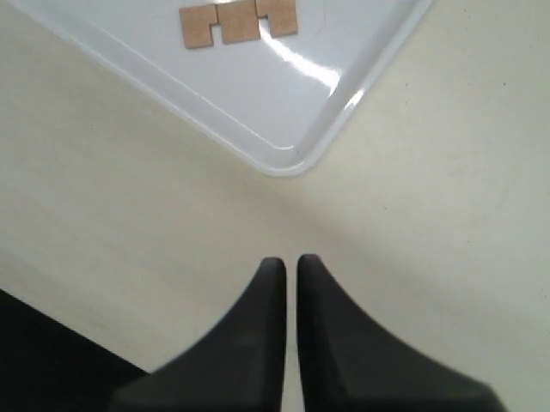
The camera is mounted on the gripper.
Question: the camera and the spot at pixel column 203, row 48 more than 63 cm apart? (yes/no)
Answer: no

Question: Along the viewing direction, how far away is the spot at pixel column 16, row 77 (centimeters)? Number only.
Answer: 30.3

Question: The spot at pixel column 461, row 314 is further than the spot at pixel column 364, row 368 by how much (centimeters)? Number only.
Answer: 24.8

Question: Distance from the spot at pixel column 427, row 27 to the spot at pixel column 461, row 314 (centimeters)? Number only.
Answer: 20.3

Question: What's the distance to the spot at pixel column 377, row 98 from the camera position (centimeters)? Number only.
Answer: 29.1

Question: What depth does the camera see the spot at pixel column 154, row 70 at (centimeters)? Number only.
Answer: 29.4

